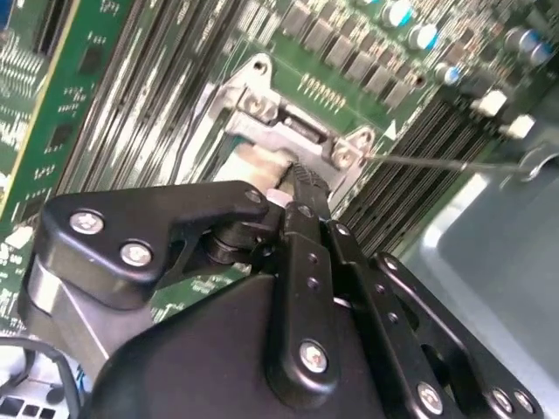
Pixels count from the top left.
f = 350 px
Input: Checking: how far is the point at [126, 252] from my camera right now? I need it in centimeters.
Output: 6.7 cm
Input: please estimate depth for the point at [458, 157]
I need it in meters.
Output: 0.168 m
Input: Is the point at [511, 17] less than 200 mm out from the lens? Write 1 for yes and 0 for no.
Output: 1
